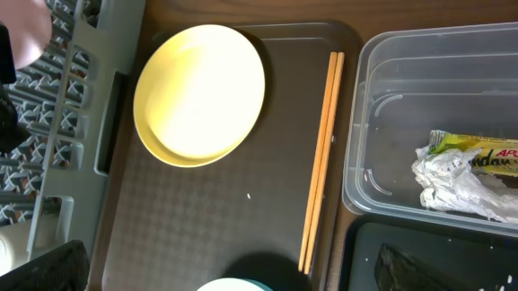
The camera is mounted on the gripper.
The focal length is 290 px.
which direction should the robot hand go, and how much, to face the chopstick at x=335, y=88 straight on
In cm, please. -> Right by 11.5 cm and up by 1.1 cm
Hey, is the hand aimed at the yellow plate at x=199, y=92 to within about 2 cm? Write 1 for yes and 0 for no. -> 0
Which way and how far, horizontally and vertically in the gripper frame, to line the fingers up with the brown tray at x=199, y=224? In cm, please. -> Left by 3.6 cm and down by 14.9 cm
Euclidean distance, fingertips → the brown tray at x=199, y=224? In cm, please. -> ~26.9 cm
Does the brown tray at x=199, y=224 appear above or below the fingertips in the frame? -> Above
